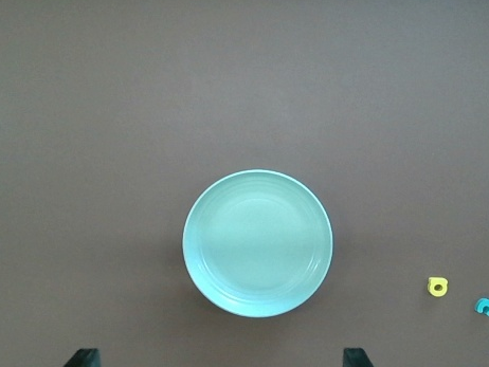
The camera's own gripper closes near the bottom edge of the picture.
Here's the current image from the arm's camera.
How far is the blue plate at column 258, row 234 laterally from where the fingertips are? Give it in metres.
0.023 meters right
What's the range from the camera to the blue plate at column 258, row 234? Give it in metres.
about 0.561 meters
